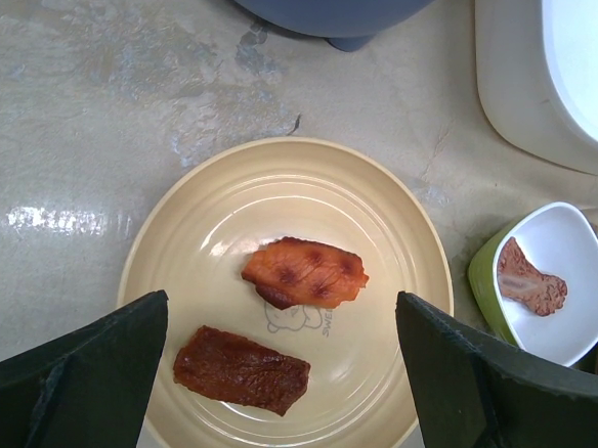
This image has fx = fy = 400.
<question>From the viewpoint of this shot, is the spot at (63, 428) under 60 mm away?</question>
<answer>No.</answer>
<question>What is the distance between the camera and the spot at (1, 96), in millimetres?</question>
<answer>208 mm.</answer>
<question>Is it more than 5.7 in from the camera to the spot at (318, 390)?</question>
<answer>Yes.</answer>
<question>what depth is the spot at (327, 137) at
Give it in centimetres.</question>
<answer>26.9 cm.</answer>
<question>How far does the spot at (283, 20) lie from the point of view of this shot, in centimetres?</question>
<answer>23.2 cm.</answer>
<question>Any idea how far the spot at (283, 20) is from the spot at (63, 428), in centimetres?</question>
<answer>22.4 cm.</answer>
